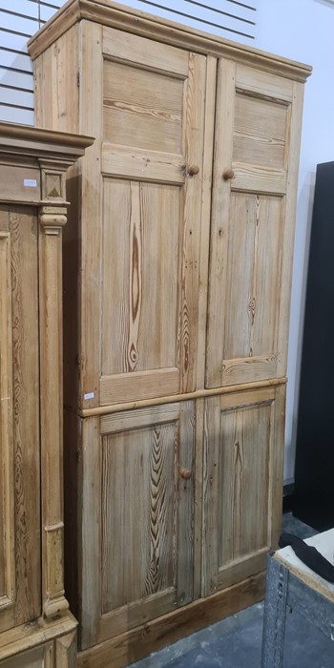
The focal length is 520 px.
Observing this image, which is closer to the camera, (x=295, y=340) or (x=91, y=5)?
(x=91, y=5)

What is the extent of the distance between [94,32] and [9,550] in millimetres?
1585

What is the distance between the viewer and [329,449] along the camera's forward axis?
2.78m

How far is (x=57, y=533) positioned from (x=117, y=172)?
3.81 ft

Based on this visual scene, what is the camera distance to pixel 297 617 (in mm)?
2287

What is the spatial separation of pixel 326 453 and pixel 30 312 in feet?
6.40

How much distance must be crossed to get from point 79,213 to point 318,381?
1.73 metres

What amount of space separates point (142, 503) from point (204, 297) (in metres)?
0.81

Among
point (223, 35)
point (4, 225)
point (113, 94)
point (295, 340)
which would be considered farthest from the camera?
point (295, 340)

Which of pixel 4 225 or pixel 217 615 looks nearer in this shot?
pixel 4 225

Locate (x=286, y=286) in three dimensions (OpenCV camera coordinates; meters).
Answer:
(0.52, -0.20, 2.26)

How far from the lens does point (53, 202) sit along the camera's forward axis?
1.44 m

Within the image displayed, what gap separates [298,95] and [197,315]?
101 cm

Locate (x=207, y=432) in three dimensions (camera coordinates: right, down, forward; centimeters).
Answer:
(16, 40, 210)

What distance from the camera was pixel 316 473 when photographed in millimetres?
2883

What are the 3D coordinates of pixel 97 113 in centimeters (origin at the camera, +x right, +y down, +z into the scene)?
(-22, -70, 167)

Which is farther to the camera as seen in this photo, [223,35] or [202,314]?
[223,35]

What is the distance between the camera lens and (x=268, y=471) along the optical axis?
7.66 ft

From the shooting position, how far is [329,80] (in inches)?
114

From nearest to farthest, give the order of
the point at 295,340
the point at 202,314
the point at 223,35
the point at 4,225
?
the point at 4,225, the point at 202,314, the point at 223,35, the point at 295,340

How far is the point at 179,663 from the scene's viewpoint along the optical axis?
2.01 meters

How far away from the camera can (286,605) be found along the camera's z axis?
4.16ft

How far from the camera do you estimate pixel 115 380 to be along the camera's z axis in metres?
1.82
